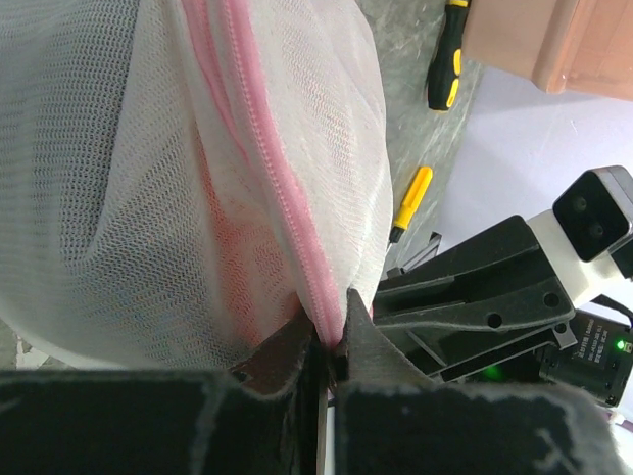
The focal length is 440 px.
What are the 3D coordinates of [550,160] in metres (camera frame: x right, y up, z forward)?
(0.351, 0.115, 0.630)

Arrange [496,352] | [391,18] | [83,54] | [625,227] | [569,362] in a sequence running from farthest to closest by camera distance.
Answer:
[391,18] > [569,362] > [496,352] > [625,227] > [83,54]

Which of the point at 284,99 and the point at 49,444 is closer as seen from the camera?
the point at 49,444

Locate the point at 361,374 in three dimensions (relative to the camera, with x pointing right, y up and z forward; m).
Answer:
(0.008, -0.024, 0.076)

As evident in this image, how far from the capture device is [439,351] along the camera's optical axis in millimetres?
235

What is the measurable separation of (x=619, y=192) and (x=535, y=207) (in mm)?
477

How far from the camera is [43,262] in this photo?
11.3cm

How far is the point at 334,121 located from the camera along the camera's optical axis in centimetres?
12.8

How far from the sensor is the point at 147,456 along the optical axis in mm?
31

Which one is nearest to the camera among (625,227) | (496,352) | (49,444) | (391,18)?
(49,444)

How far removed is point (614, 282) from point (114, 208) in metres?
0.25

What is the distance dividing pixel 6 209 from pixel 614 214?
0.26m

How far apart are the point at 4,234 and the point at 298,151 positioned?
0.259ft

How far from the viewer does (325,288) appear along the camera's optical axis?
0.11 m

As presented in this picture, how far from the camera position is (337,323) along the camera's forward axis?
0.10 metres

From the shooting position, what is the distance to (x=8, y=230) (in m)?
0.12

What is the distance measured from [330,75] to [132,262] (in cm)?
7.4

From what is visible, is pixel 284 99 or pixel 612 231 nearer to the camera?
pixel 284 99

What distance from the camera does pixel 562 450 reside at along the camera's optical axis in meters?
0.03

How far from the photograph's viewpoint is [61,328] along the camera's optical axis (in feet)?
0.40

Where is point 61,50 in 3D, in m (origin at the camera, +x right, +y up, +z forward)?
(-0.059, 0.044, 0.109)

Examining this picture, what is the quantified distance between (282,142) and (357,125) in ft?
0.14
